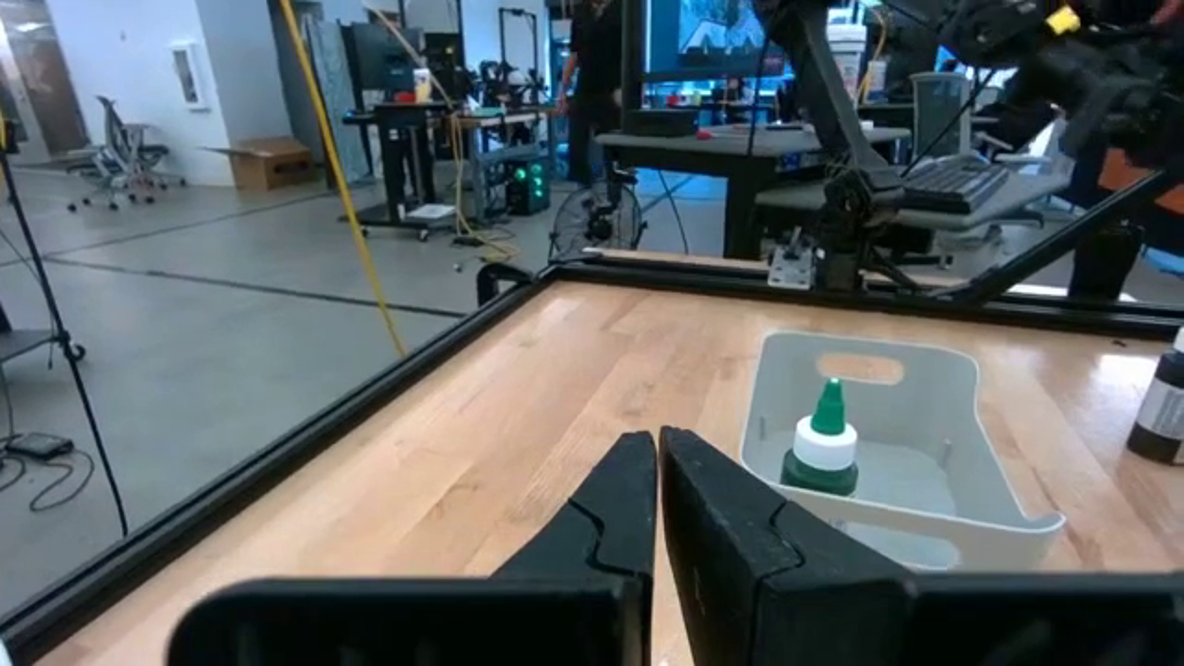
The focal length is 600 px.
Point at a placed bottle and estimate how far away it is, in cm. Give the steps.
Position in the image: (820, 468)
Edges: (794, 437), (857, 437)
Size in pixels = 857 - 794 = 63 px
Real size ~ 2.9 cm
Depth = focal length * real size / size in pixels = 600 * 2.9 / 63 = 27.6 cm
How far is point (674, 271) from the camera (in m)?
0.824
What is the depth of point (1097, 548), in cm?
35.1
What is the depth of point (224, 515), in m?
0.375
